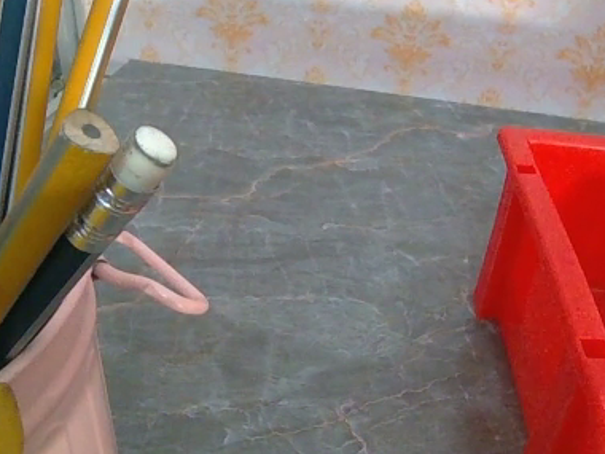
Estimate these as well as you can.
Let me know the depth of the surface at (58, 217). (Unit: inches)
Around 3.2in.
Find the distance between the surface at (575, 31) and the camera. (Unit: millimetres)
Around 447mm.
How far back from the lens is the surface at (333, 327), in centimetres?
Around 27.5cm.
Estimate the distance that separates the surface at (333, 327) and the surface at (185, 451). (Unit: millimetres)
Around 82mm.
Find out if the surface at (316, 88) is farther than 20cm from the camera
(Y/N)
Y.
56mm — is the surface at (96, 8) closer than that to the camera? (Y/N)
N.
